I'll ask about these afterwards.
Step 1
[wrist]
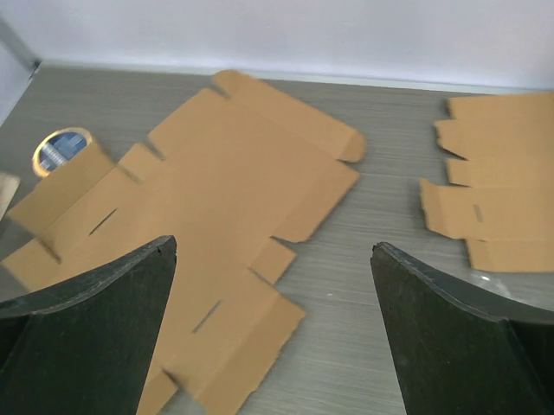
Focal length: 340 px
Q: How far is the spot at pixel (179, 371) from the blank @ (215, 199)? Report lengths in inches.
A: 10.3 in
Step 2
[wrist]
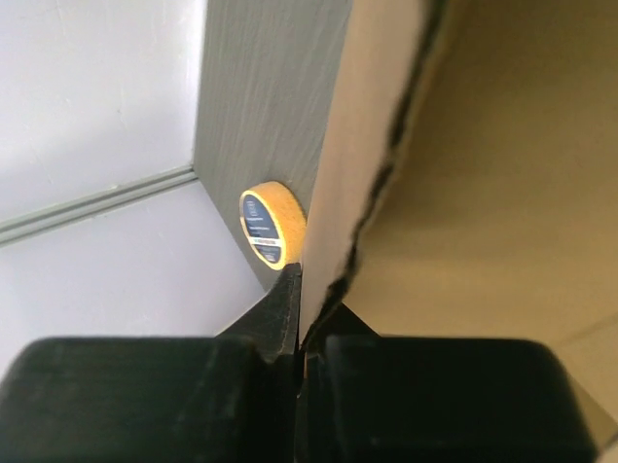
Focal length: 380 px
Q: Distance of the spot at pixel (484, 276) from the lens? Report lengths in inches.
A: 9.2 in
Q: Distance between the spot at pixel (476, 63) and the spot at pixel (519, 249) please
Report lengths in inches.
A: 4.3 in
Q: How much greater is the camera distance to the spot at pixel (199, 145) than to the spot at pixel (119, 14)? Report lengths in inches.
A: 8.4 in
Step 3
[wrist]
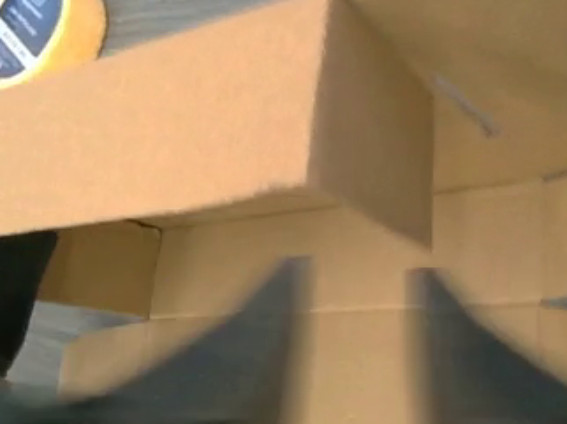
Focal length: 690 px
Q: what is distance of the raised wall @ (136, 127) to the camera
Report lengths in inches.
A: 8.3 in
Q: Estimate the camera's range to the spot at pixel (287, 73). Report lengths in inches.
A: 7.1 in
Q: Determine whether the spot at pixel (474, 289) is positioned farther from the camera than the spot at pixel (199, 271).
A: no
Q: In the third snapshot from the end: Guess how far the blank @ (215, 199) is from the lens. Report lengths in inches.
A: 22.2 in
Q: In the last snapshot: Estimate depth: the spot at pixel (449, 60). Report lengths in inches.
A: 8.2 in
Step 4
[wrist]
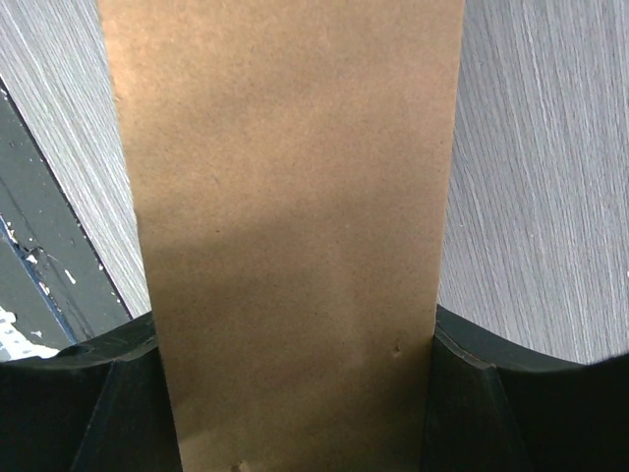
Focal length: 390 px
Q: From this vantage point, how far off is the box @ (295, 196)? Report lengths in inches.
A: 2.8 in
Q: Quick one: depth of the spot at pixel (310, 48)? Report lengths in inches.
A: 2.5 in
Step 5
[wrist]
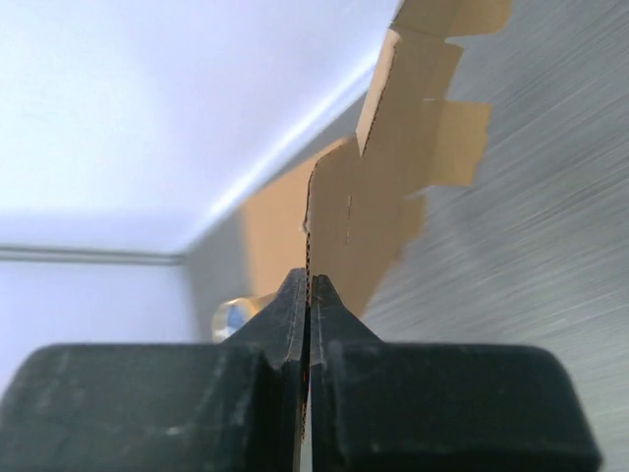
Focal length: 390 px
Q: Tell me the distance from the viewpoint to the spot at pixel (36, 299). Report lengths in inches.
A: 30.4 in
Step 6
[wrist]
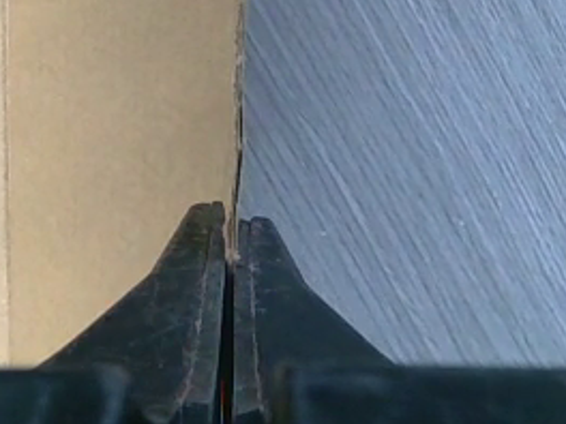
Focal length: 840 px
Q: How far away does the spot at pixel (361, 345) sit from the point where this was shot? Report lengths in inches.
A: 3.5 in
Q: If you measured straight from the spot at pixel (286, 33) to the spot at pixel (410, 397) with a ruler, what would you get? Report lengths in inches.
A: 9.7 in
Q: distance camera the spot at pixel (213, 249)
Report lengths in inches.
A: 4.8 in
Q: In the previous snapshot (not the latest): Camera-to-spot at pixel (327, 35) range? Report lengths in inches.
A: 20.9 in
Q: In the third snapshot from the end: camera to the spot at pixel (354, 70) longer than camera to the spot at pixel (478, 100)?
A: no
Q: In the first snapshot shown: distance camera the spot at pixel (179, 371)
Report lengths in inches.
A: 17.9 in
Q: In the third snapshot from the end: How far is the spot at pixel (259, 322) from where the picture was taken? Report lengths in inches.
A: 3.1 in
